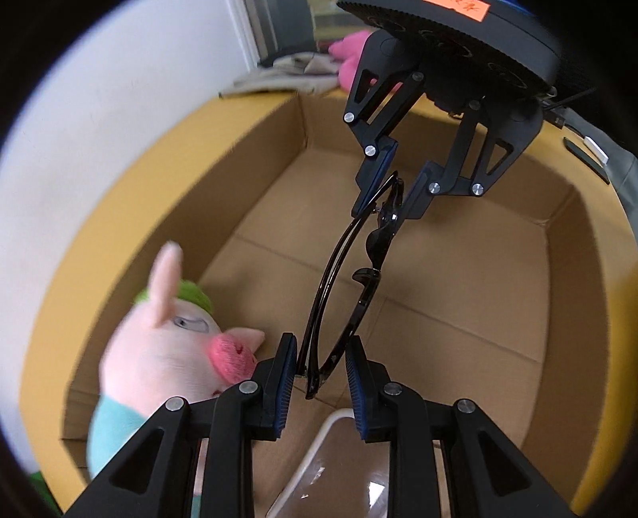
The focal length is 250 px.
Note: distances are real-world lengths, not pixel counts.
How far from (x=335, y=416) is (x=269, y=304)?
9.6cm

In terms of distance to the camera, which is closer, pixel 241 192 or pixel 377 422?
pixel 377 422

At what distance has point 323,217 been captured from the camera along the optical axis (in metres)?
0.22

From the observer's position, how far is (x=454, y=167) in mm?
119

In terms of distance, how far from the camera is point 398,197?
0.477 ft

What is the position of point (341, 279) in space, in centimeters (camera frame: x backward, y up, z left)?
(-19.0, -0.4, -1.7)

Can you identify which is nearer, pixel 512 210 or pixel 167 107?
pixel 512 210

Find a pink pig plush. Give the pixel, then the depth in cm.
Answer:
(172,354), 9.2 cm

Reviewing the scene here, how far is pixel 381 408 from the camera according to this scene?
2.74 inches

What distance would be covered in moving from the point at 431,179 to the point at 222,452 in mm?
158

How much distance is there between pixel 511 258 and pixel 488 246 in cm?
2.7

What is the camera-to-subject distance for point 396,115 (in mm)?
124

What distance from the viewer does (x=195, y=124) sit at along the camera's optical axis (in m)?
0.43

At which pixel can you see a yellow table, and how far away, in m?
(132, 191), 0.334 m

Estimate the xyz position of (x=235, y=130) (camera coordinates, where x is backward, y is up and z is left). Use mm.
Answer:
(-357, 249, 146)

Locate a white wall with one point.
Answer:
[99, 99]

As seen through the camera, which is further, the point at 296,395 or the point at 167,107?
the point at 167,107

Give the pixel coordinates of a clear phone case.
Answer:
(339, 469)

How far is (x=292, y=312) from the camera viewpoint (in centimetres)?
18.0

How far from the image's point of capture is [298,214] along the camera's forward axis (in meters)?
0.23

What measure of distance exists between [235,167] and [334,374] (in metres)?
0.19

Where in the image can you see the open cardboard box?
(550, 302)
